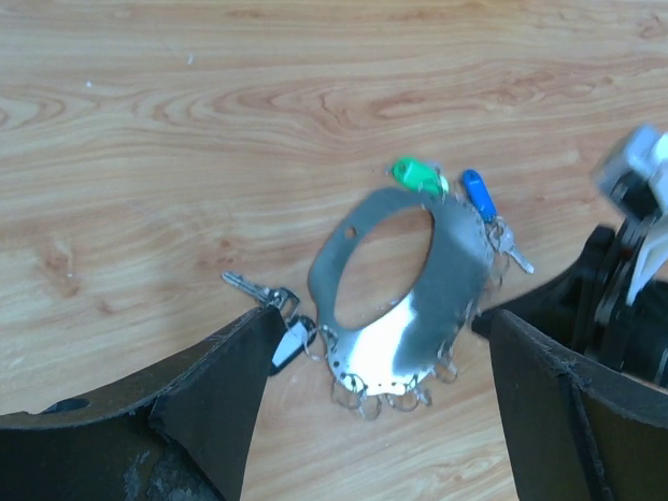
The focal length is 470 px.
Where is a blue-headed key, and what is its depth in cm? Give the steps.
Pixel: (474, 187)
Edge pixels: (466, 170), (492, 222)
Apparent size = sqrt((492 - 466)^2 + (222 - 170)^2) = 58 px
Actual size: about 4.8 cm
Distance from the camera = focal length * actual size / apparent size = 470 * 4.8 / 58 = 38.9 cm
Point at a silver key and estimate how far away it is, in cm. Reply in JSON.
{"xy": [503, 235], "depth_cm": 39.3}
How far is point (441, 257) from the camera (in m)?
0.364
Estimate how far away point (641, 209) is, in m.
0.209
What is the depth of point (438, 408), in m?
0.342
